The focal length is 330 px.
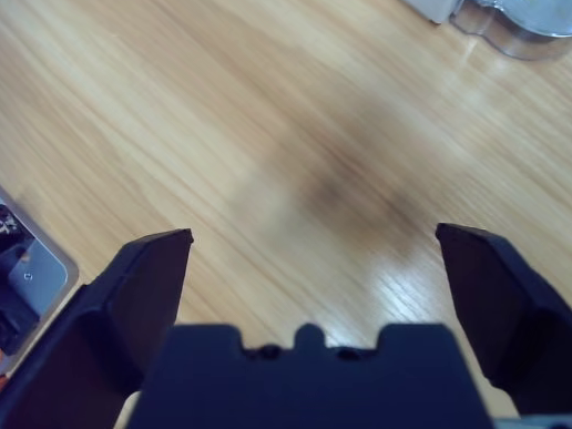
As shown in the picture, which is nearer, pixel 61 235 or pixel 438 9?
pixel 438 9

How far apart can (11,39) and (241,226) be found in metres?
0.226

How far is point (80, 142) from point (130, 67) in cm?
6.3

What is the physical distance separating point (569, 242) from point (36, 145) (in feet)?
1.170

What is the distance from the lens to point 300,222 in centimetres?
21.0

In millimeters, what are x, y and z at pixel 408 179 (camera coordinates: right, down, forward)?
(74, -21, 197)

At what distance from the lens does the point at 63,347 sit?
66 mm

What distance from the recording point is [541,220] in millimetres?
180

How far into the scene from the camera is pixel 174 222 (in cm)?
22.8

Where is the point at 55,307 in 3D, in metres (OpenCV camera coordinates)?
(-0.165, 0.067, 0.241)

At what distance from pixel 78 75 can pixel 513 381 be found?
0.984ft

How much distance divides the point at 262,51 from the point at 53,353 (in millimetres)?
206

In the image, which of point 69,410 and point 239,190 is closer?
point 69,410

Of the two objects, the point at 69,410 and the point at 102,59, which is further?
the point at 102,59

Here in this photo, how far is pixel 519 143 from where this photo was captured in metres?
0.185

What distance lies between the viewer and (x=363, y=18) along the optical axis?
0.208 metres

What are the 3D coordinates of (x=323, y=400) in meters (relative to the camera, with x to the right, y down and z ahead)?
(0.005, 0.026, 0.044)

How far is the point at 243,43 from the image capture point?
0.734ft

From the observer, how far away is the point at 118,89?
0.241 m

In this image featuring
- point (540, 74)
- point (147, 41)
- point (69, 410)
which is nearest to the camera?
point (69, 410)

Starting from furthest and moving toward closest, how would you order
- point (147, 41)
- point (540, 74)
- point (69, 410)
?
point (147, 41)
point (540, 74)
point (69, 410)

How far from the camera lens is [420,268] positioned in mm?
193

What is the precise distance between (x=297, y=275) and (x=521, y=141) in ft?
0.504
